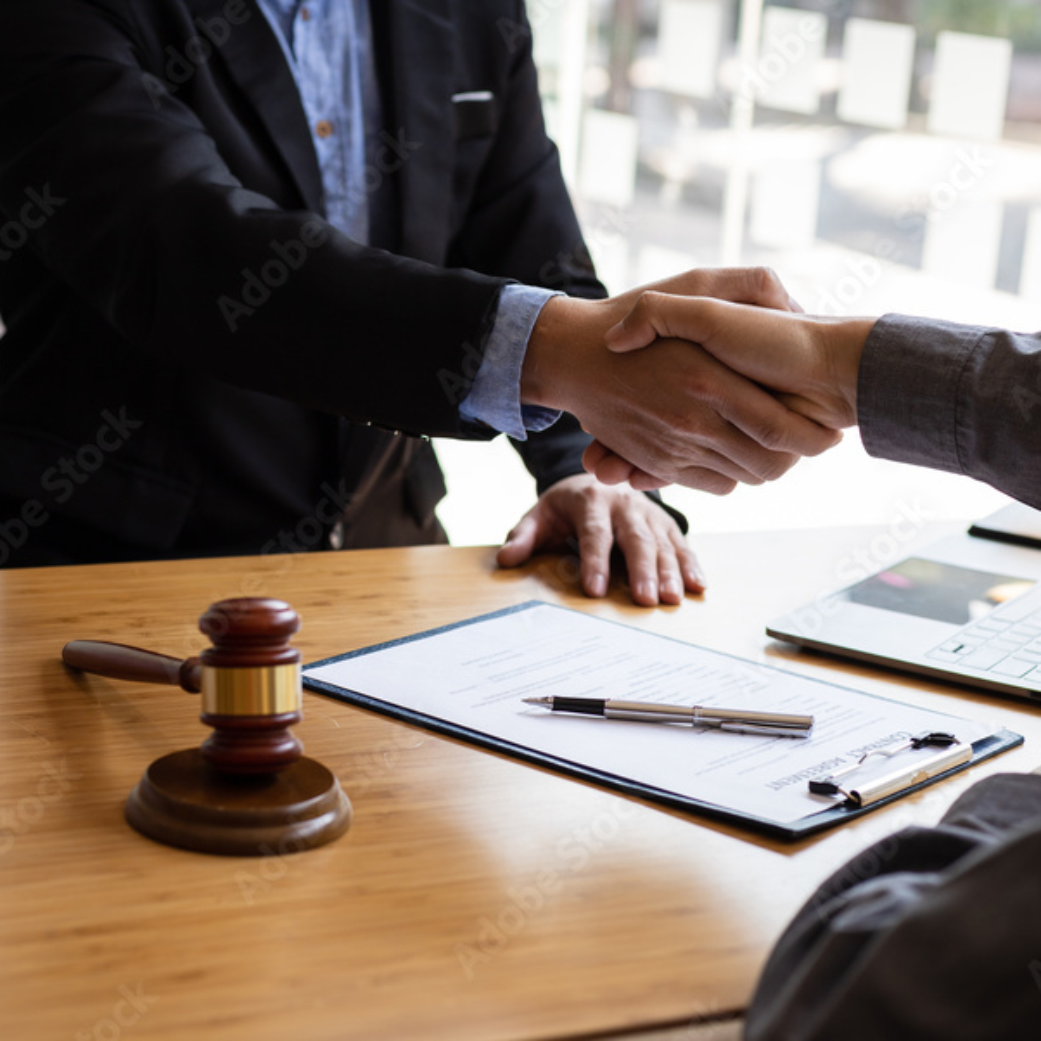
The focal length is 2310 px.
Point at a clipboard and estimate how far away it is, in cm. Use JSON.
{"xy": [564, 751], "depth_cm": 102.6}
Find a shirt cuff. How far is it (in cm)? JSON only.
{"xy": [917, 389], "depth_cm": 113.1}
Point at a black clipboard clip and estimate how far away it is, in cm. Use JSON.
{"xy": [894, 768], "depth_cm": 101.1}
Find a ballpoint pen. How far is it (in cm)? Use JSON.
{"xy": [680, 715], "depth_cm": 106.0}
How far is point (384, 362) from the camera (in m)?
1.29
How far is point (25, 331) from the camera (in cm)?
153.1
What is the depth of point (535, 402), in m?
1.32
